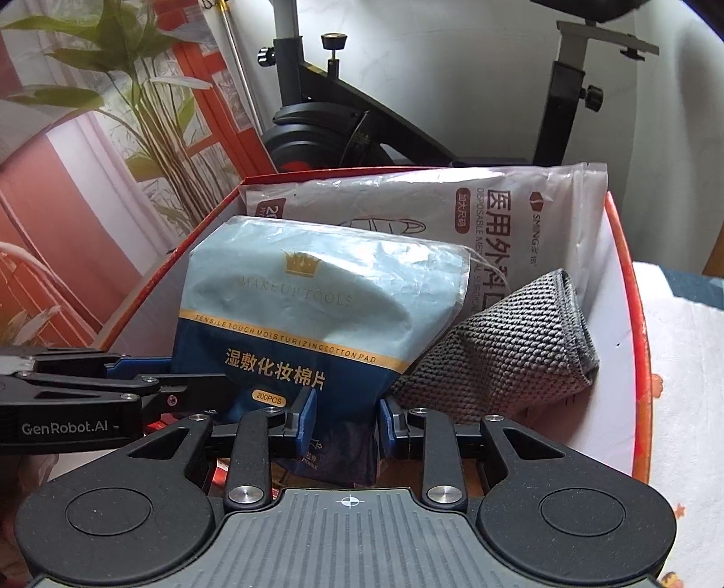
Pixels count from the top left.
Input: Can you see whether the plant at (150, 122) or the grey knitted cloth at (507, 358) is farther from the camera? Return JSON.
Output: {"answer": "plant"}
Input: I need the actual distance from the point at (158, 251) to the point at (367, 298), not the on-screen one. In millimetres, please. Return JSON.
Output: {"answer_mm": 523}
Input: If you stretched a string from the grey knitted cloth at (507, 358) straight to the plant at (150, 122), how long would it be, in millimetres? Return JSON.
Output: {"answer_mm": 612}
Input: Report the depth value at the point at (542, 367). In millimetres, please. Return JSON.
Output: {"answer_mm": 143}
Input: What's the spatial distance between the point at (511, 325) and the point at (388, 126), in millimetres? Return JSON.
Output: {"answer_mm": 654}
